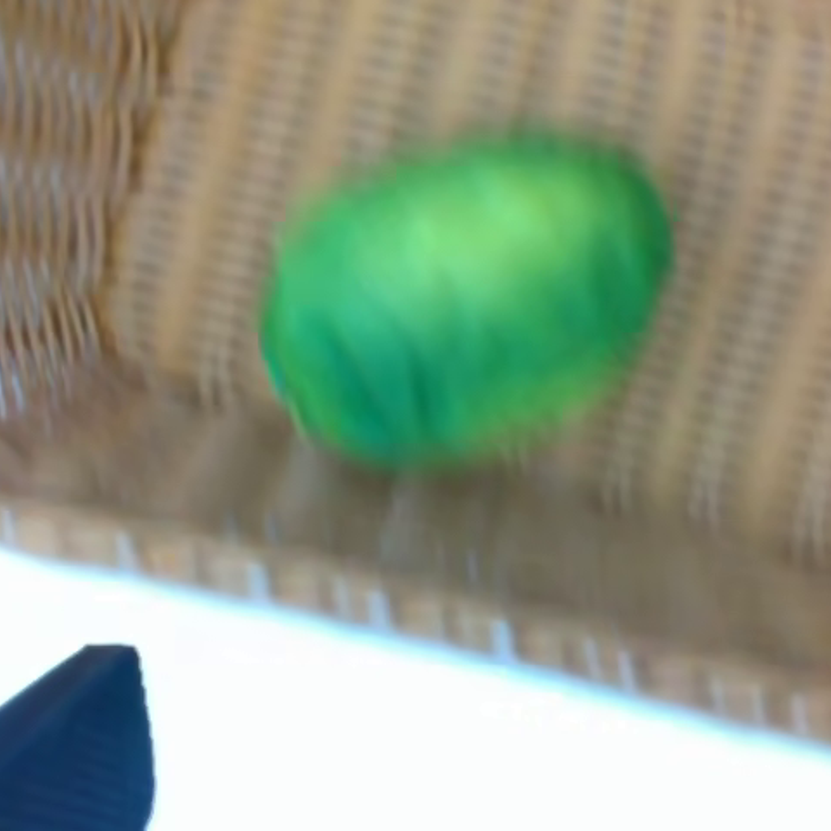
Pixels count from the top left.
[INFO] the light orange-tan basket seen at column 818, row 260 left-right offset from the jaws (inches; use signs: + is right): +2.8
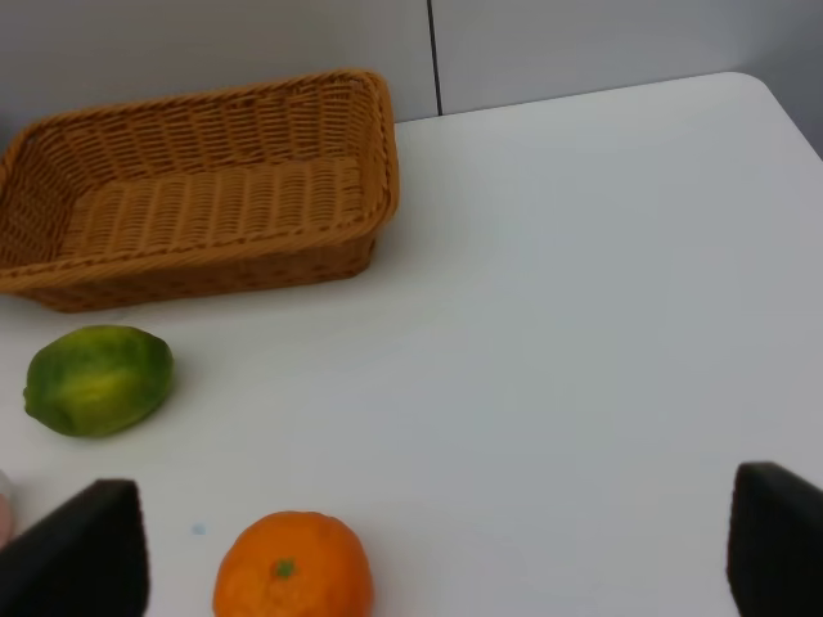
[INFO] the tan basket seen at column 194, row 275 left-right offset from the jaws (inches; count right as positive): -5.7
